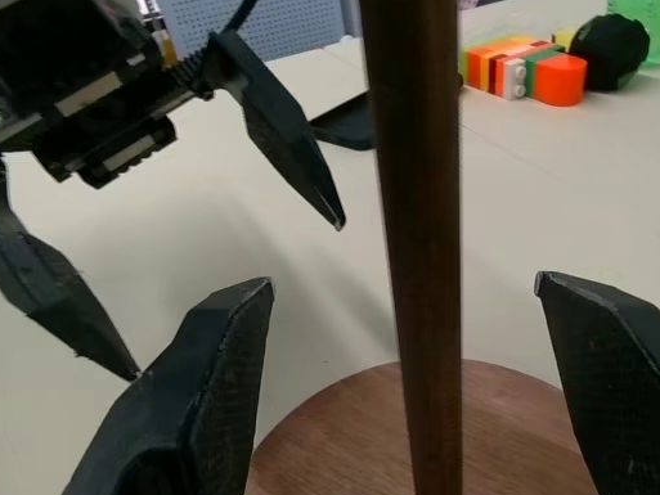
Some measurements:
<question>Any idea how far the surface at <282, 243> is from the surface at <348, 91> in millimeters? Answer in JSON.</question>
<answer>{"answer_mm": 264}</answer>
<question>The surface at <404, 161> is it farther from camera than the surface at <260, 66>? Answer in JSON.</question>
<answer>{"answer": false}</answer>
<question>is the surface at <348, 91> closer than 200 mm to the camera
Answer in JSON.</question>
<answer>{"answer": false}</answer>
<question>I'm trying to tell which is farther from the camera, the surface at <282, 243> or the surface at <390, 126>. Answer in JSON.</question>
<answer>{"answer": "surface at <282, 243>"}</answer>
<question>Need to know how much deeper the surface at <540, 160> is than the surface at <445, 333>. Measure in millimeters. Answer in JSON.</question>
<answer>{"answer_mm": 276}</answer>
